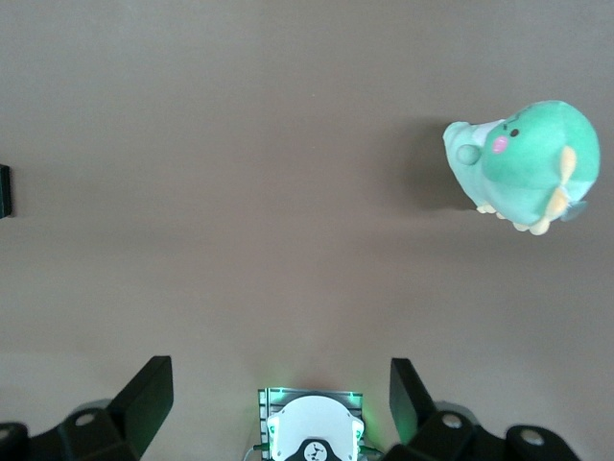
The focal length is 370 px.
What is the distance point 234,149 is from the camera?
1.739 ft

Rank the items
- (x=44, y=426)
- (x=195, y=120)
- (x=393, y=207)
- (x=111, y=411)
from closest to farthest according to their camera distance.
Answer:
(x=111, y=411), (x=195, y=120), (x=393, y=207), (x=44, y=426)

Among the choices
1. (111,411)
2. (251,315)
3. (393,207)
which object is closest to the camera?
(111,411)

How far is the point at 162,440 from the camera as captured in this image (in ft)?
2.53

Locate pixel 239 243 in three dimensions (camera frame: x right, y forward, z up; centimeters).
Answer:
(-11.1, 58.8, -1.8)

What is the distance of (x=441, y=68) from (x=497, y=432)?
0.68 meters

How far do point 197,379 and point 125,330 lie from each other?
0.529 feet

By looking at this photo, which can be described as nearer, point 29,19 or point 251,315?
point 29,19

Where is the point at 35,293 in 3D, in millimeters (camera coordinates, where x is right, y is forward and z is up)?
(-476, 639, -107)

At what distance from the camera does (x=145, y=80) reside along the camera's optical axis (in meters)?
0.50

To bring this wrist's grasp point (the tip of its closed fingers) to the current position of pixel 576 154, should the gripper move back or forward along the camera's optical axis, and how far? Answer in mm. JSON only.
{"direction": "forward", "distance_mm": 173}

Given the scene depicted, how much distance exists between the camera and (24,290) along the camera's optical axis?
0.64m

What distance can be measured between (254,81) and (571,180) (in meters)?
0.38

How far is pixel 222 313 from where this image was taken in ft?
2.10

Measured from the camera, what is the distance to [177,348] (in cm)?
67.4

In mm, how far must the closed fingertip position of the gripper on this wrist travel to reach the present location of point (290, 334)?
504

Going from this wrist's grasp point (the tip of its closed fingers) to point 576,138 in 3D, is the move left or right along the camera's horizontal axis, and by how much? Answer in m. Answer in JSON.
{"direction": "right", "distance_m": 0.256}

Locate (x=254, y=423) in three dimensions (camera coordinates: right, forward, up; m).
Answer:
(-0.110, 0.740, -0.383)

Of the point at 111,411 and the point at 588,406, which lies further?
the point at 588,406

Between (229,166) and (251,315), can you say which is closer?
(229,166)

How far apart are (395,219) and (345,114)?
0.563 feet

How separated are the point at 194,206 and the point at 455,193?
390 millimetres

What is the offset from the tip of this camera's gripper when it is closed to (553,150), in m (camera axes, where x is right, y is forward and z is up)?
(0.236, 0.176, 0.135)

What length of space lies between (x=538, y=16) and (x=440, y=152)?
19.3cm

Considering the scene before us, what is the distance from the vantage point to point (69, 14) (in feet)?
1.55

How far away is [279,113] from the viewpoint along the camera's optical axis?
0.51 m

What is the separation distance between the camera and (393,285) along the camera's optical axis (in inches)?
23.88
